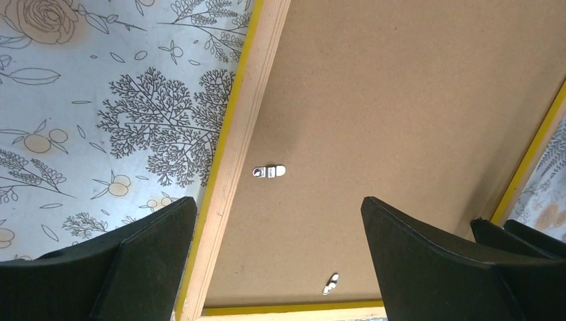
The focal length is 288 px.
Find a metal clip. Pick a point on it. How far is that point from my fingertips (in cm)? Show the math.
Where the fingertips would meet: pixel (279, 200), depth ≈ 14.9 cm
Metal clip: pixel (270, 171), depth ≈ 20.9 cm
Forward = object depth - fingertip depth = 20.9 - 14.9 = 6.0 cm
Right of the fingertips ≈ -0.8 cm
Down from the fingertips ≈ -1.3 cm
Total distance = √(forward² + right² + down²) = √(6.0² + (-0.8)² + (-1.3)²) = 6.2 cm
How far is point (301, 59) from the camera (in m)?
0.188
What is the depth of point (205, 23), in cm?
16.6
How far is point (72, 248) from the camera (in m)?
0.081
